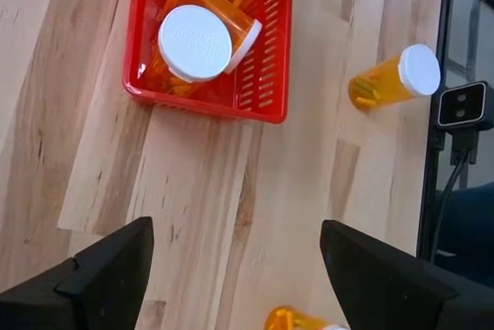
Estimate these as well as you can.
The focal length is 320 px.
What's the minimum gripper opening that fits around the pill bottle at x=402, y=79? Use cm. 3.8 centimeters
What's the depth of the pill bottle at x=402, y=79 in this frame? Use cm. 27.2 centimeters
